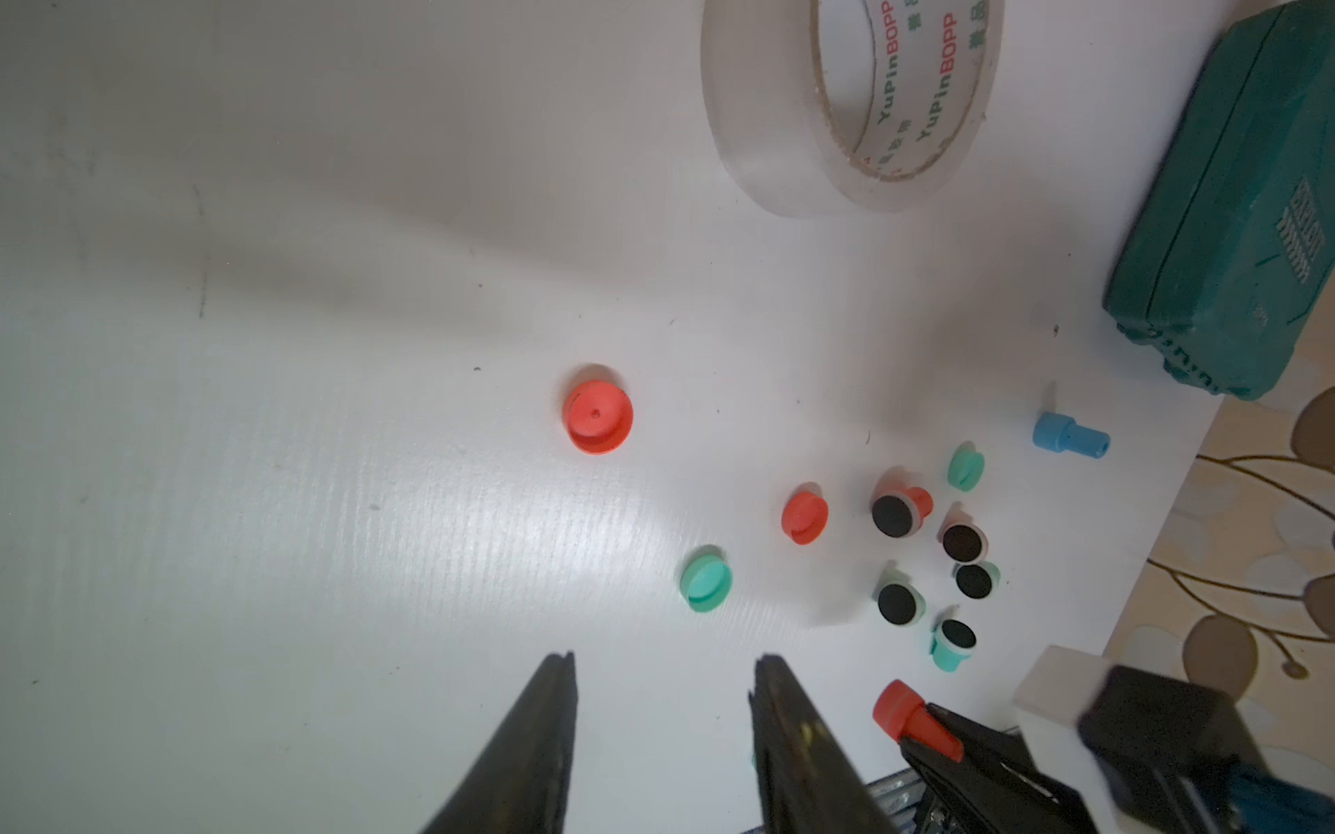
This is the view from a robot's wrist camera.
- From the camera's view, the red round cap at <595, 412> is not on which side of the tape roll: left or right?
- right
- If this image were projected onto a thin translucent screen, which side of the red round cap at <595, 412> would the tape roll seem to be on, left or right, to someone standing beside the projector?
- right
